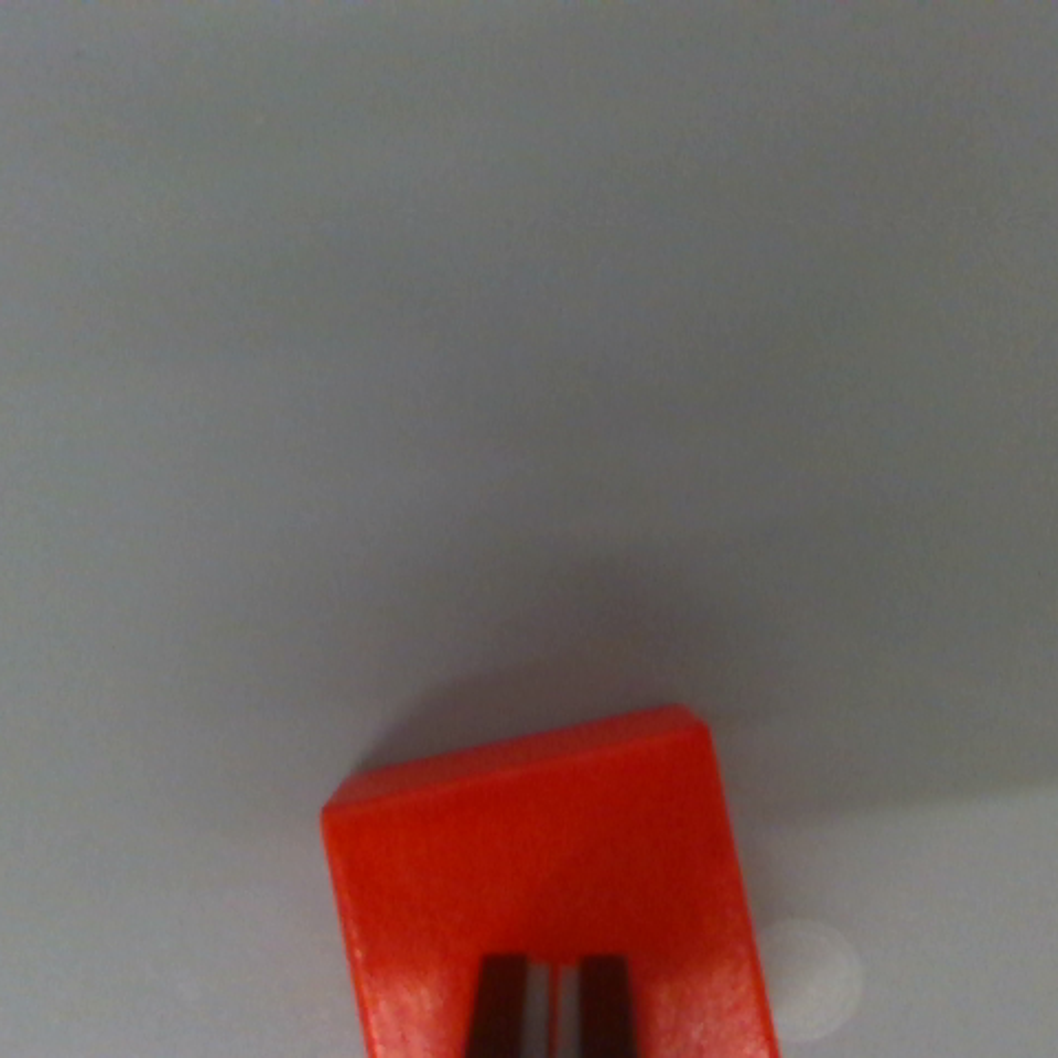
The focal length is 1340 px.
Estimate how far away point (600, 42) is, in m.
0.166
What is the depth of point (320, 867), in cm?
16.8
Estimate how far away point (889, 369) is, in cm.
17.0
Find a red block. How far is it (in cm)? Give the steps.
Pixel: (560, 847)
Edges: (351, 960), (739, 878)
Size in pixels = √((739 − 351)² + (960 − 878)²) = 397 px
Physical size ≈ 4.3 cm
Distance from the camera = focal length × physical size / size in pixels = 1340 × 4.3 / 397 = 14.5 cm
